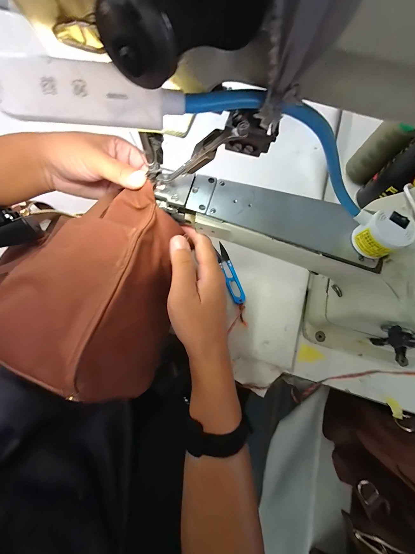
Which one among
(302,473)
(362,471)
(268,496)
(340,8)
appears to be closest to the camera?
(340,8)

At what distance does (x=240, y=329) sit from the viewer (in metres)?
0.317

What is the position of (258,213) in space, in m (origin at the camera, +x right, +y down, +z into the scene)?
(0.051, -0.063, 0.222)

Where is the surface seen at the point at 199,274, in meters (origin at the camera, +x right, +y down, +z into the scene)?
(-0.008, -0.002, 0.233)

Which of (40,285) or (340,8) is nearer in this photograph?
(340,8)

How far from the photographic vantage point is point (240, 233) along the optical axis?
0.225 m

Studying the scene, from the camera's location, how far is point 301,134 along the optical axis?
392 mm

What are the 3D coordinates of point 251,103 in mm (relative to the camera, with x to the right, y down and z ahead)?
(22, -87, 112)

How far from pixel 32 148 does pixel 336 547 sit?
30.95 inches

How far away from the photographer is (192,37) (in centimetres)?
7.6

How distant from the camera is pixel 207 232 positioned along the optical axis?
243 mm

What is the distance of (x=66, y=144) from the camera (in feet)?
0.752

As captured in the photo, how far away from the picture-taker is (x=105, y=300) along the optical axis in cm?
18.1

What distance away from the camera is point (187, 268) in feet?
0.720

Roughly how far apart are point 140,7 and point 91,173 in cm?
18.9

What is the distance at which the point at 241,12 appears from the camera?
69 millimetres

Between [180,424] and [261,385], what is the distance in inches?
7.99

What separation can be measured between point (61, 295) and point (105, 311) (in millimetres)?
38

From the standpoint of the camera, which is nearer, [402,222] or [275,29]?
[275,29]

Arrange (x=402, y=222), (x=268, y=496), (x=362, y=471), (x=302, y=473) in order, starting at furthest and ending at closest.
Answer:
(x=268, y=496) → (x=302, y=473) → (x=362, y=471) → (x=402, y=222)

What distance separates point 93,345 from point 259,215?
0.608ft

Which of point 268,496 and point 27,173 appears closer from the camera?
point 27,173

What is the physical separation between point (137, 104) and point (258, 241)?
15.6 centimetres
